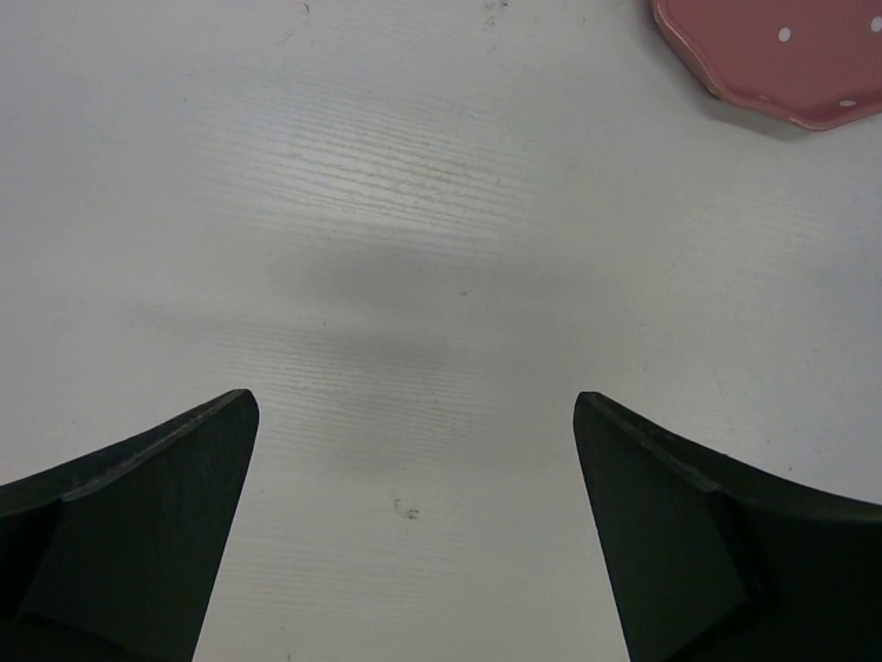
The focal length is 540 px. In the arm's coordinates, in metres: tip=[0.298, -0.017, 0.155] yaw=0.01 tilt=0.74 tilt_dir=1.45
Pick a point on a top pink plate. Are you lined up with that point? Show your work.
Top pink plate: pixel (797, 61)
Where the gripper would land if it went straight down: (394, 331)
Gap right in the image ≈ 0.201 m
Gap up in the image ≈ 0.138 m
Image right, in the arm's axes = (cos(yaw), sin(yaw)) = (cos(0.01), sin(0.01)) = (1.000, 0.010)
Image up, in the arm's axes = (-sin(yaw), cos(yaw)) = (-0.010, 1.000)
Move = gap right × image right + gap up × image up = 0.201 × (1.000, 0.010) + 0.138 × (-0.010, 1.000) = (0.200, 0.140) m
Target = tip + move = (0.298, -0.017) + (0.200, 0.140) = (0.498, 0.123) m
Length of the move = √(0.200² + 0.140²) = 0.244 m
Lined up (within 0.02 m)? 0.244 ≥ 0.02, so no
